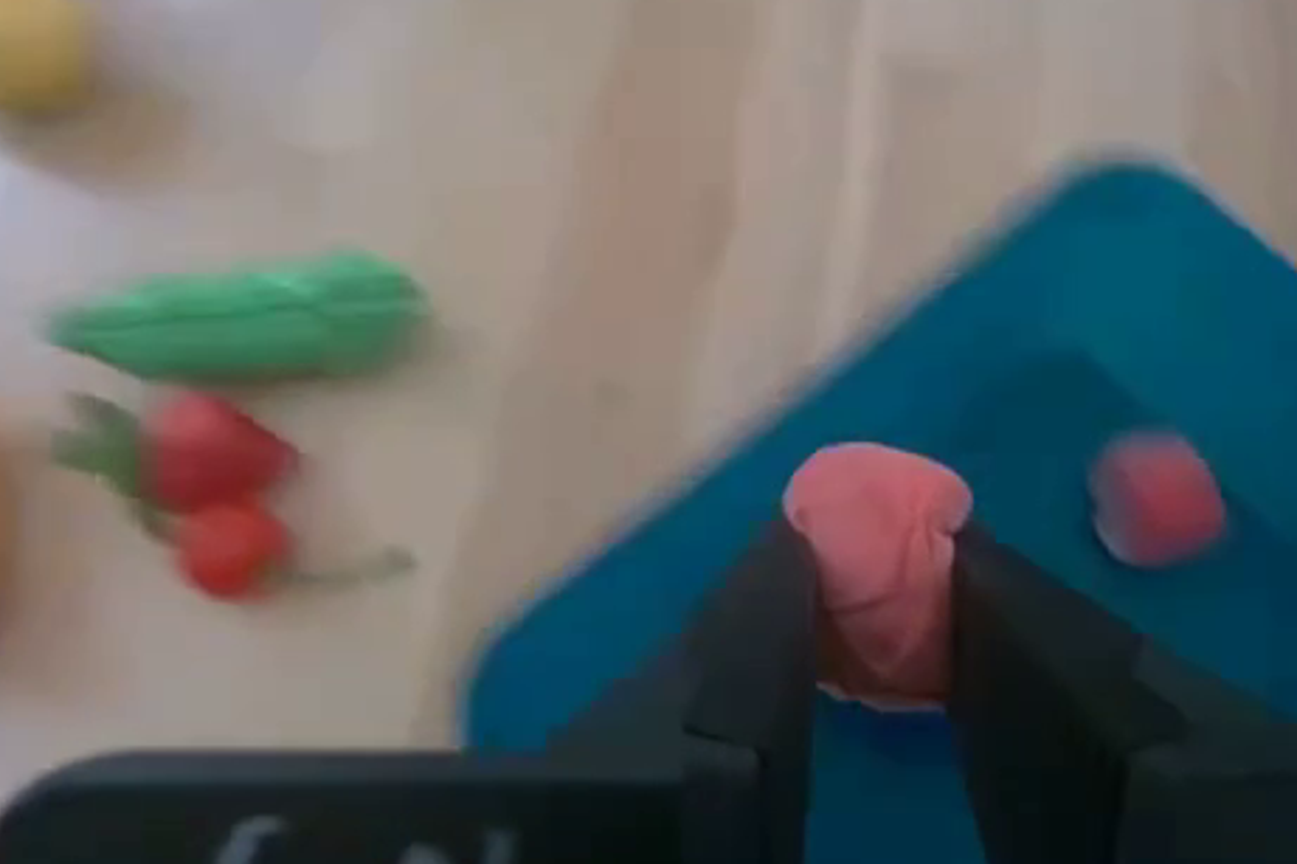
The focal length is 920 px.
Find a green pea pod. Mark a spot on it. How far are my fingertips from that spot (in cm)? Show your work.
Where the fingertips would meet: at (859, 574), depth ≈ 10.9 cm
Green pea pod: at (310, 319), depth ≈ 24.2 cm
Ahead = object depth - fingertip depth = 24.2 - 10.9 = 13.3 cm
Right of the fingertips ≈ -13.3 cm
Down from the fingertips ≈ -4.5 cm
Straight-line distance = √(ahead² + right² + down²) = √(13.3² + (-13.3)² + (-4.5)²) = 19.3 cm
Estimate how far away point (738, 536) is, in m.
0.200
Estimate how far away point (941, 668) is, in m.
0.091
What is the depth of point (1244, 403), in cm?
22.1
